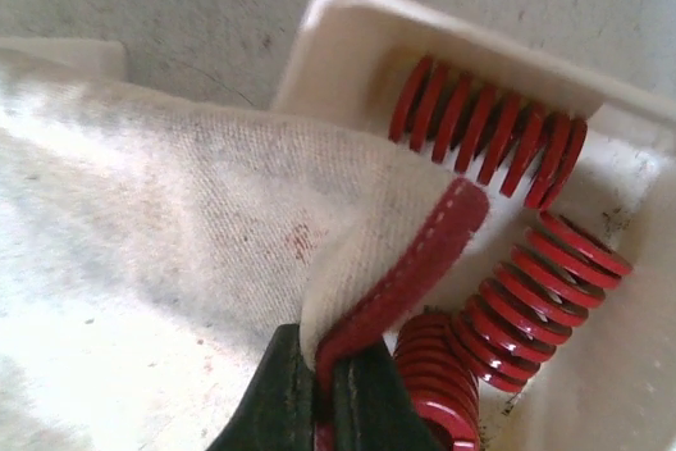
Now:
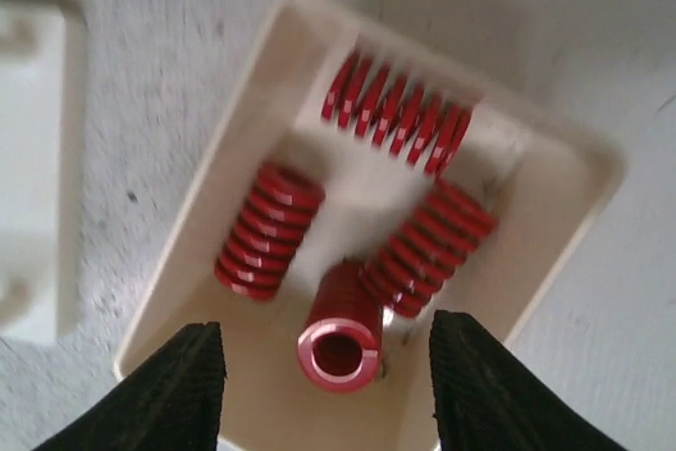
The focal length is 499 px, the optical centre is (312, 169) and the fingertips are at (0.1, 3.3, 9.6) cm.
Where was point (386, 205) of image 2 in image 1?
[475, 243]
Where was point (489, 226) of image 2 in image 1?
[618, 274]
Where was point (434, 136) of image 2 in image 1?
[537, 157]
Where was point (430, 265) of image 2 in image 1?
[539, 325]
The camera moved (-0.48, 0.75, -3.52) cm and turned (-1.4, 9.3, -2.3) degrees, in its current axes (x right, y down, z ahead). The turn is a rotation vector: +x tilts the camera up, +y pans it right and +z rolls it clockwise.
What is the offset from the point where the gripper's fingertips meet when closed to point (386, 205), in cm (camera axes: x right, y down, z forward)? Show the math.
In image 1: (475, 243)
Lens distortion: small
Without the rotation = (475, 243) rotated by (1.4, -9.3, 2.3) degrees = (386, 233)
Parallax in y = 233 - 205 = 28 px
Pixels from centre = 233 - 169 = 64 px
Depth = (focal length * move down - pixels from centre * move ahead) / parallax = (499 * 0.75 - 64 * (-3.52)) / 28 = (374.25 - (-225.28)) / 28 = 599.53 / 28 = 21.4 cm
Right of the camera = (x - centre x) * depth / focal length = (386 - 312) * 21.4 / 499 = 3.2 cm
Down from the camera = (y - centre y) * depth / focal length = (205 - 169) * 21.4 / 499 = 1.5 cm
From the fingertips = (right, down, depth) - fingertips = (3.2, 1.5, 21.4) - (0.1, 3.3, 9.6) = (3.1, -1.8, 11.8) cm
Between the fingers? no
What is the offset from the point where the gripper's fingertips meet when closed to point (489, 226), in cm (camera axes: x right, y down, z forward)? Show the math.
In image 1: (618, 274)
Lens distortion: small
Without the rotation = (618, 274) rotated by (1.4, -9.3, 2.3) degrees = (511, 263)
Parallax in y = 263 - 226 = 37 px
Pixels from centre = 263 - 169 = 94 px
Depth = (focal length * move down - pixels from centre * move ahead) / parallax = (499 * 0.75 - 94 * (-3.52)) / 37 = (374.25 - (-330.88)) / 37 = 705.13 / 37 = 19.1 cm
Right of the camera = (x - centre x) * depth / focal length = (489 - 312) * 19.1 / 499 = 6.8 cm
Down from the camera = (y - centre y) * depth / focal length = (226 - 169) * 19.1 / 499 = 2.2 cm
From the fingertips = (right, down, depth) - fingertips = (6.8, 2.2, 19.1) - (0.1, 3.3, 9.6) = (6.7, -1.1, 9.5) cm
Between the fingers? no
